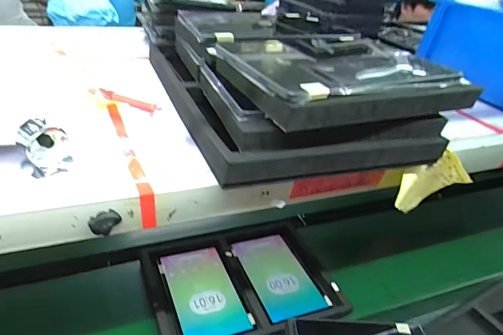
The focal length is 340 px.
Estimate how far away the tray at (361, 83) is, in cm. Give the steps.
Endpoints: (207, 52), (480, 92)
Real size ≈ 35.3 cm
Apparent size = √((480 - 207)² + (92 - 52)²) = 276 px
Depth = focal length × real size / apparent size = 340 × 35.3 / 276 = 43.5 cm
